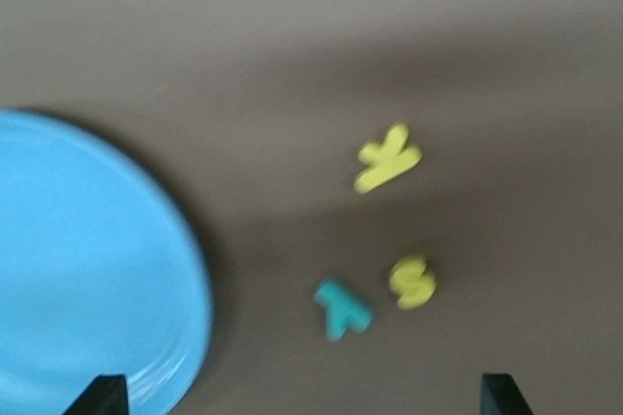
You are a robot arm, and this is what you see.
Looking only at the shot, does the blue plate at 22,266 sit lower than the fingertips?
no
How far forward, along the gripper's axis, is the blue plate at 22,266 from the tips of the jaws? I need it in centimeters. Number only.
15.8
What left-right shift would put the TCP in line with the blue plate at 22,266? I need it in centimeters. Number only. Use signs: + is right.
-16.5
